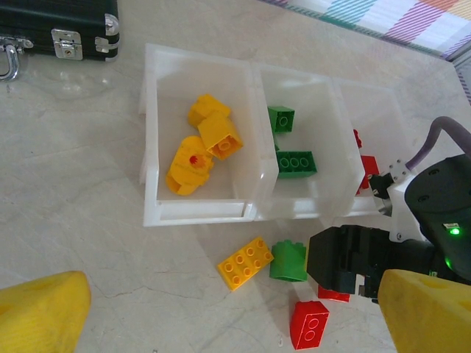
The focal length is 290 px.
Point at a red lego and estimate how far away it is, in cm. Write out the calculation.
Location: (310, 316)
Endpoints: (290, 321), (324, 330)
Size in the image = sqrt((324 - 290)^2 + (330 - 321)^2) = 35 px
True size ≈ 3.8 cm
Distance from the camera = focal length * true size / size in the image = 290 * 3.8 / 35 = 31.5 cm
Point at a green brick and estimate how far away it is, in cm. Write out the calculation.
Location: (295, 165)
Endpoints: (296, 151), (296, 177)
Size in the image = 177 - 151 = 26 px
True size ≈ 3.6 cm
Distance from the camera = focal length * true size / size in the image = 290 * 3.6 / 26 = 40.2 cm
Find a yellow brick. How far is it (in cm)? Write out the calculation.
Location: (241, 266)
Endpoints: (223, 279), (267, 248)
Size in the image = sqrt((267 - 223)^2 + (279 - 248)^2) = 54 px
True size ≈ 6.3 cm
Distance from the camera = focal length * true size / size in the image = 290 * 6.3 / 54 = 33.8 cm
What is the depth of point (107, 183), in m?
0.309
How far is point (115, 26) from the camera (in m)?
0.311
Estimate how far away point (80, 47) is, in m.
0.317
